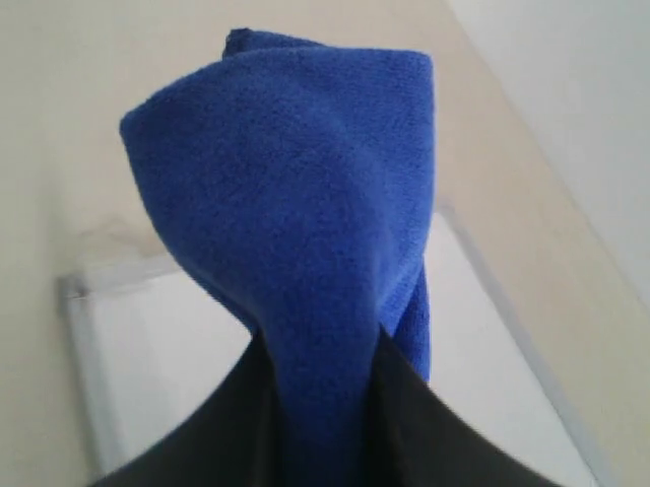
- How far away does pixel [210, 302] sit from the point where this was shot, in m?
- Approximately 0.298 metres.
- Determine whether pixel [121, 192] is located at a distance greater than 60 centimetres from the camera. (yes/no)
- No.
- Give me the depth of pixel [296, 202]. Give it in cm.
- Pixel [296, 202] sits about 11.1 centimetres away.
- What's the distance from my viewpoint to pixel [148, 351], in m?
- 0.270 metres, roughly.
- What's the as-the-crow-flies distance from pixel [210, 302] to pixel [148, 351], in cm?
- I'd say 4.4 centimetres.
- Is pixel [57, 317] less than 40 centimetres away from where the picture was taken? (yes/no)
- Yes.
